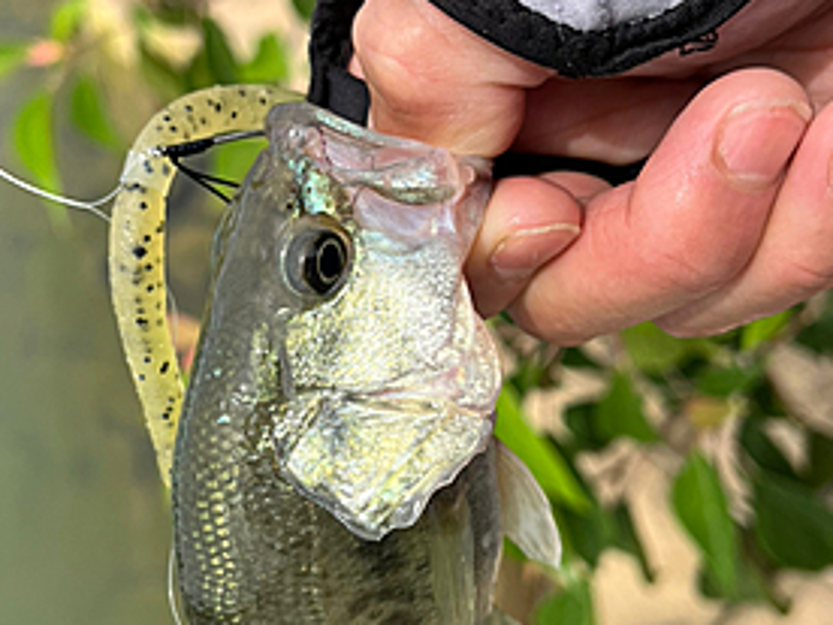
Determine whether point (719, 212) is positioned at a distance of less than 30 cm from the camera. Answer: Yep
